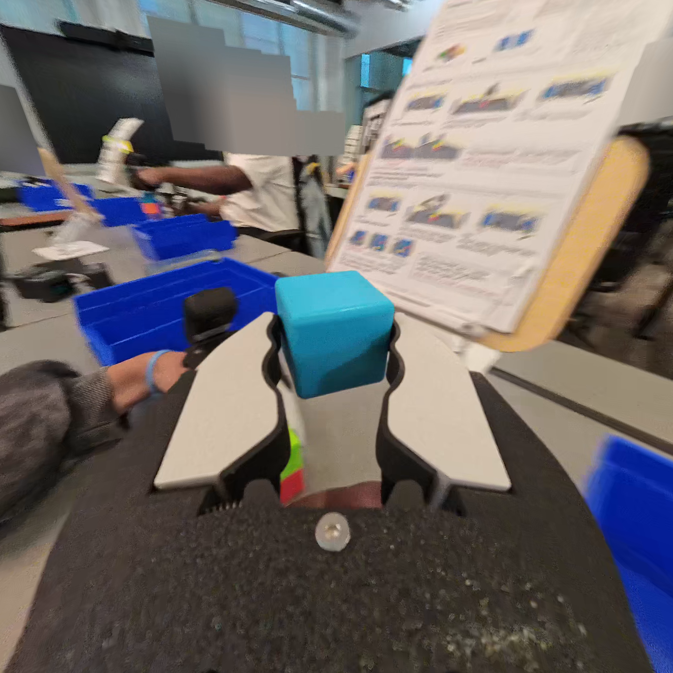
**Can you see whether the point at x=92, y=172 or the point at x=96, y=409 is farther from the camera?**
point at x=92, y=172

**Can you see whether the point at x=628, y=296 or the point at x=11, y=292 is farther from the camera?**
point at x=628, y=296

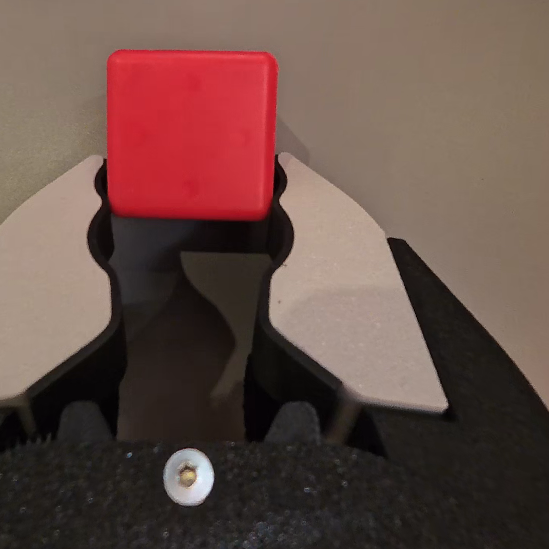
**Can you see whether the point at x=441, y=71 or the point at x=317, y=490 is farther from the camera?**
point at x=441, y=71

**Can you see whether the point at x=103, y=118 or the point at x=483, y=451 is farther from the camera?**
point at x=103, y=118

